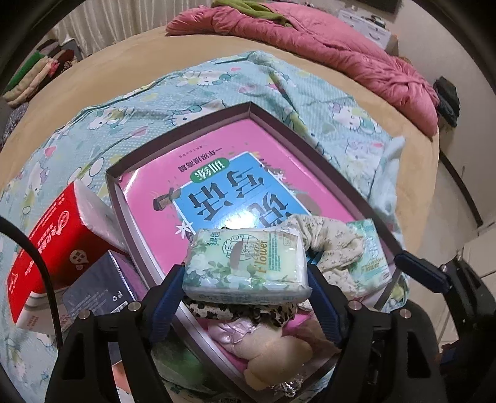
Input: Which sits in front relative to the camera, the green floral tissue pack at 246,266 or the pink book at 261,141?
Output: The green floral tissue pack is nearer.
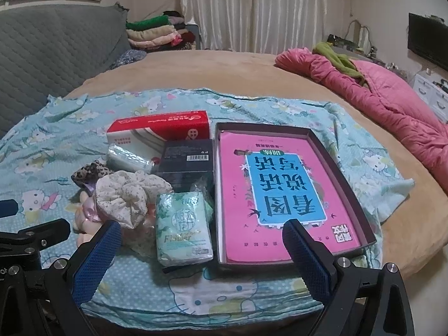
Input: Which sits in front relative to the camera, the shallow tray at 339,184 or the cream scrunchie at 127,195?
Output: The cream scrunchie is nearer.
